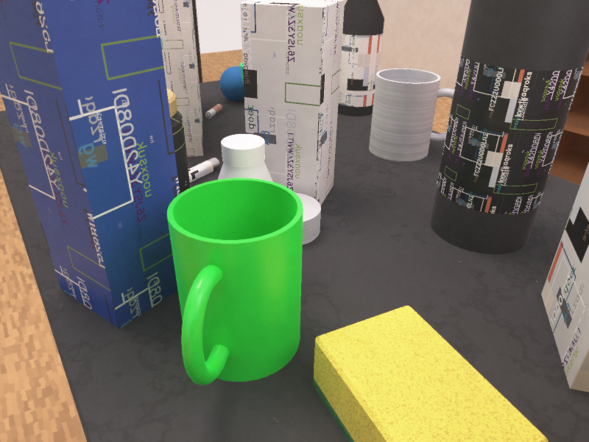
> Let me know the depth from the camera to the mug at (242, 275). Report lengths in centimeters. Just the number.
24.1
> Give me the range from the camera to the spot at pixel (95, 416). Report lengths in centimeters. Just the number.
25.9
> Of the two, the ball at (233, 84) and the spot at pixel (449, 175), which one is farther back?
ball at (233, 84)
